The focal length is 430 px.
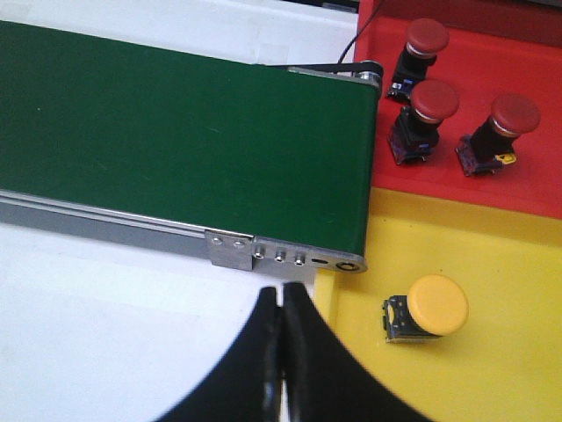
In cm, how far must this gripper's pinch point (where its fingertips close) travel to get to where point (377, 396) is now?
5.2

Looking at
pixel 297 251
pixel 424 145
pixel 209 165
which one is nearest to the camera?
pixel 297 251

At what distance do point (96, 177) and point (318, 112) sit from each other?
17.2cm

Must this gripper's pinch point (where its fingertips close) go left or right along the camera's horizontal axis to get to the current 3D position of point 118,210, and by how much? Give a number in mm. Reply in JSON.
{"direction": "left", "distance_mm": 111}

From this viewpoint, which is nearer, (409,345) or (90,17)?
(409,345)

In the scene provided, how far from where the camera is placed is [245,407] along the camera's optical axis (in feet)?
0.209

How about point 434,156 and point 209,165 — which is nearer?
point 209,165

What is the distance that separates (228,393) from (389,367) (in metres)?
0.288

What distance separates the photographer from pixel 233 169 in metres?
0.315

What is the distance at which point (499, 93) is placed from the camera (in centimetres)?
44.9

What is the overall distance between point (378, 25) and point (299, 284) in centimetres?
44.0

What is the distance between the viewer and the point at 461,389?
0.321 metres

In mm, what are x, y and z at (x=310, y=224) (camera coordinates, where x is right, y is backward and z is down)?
(22, -299, 16)

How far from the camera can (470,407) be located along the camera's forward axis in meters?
0.316

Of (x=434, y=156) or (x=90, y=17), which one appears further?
(x=90, y=17)

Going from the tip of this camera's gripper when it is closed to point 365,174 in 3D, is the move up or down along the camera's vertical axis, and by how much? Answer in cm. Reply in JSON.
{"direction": "up", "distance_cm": 5.1}

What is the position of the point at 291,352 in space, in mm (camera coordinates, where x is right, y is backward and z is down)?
(3, -87, 30)

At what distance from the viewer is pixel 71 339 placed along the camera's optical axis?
12.76 inches

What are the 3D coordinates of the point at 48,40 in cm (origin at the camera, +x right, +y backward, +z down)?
(-18.7, -35.6, -13.1)

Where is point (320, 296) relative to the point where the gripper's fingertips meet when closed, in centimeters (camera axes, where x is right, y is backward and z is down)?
(2.8, -20.1, 3.8)

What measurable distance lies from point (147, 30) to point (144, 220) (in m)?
0.260

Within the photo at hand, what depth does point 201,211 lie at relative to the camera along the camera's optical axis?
0.981 feet

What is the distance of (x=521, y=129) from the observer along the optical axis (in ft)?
1.098

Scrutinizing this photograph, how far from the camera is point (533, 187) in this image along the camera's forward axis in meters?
0.401

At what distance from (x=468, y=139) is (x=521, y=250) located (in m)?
0.106

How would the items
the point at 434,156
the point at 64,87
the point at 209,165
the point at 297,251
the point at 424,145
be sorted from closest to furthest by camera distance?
the point at 297,251, the point at 209,165, the point at 64,87, the point at 424,145, the point at 434,156

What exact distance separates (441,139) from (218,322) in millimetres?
268
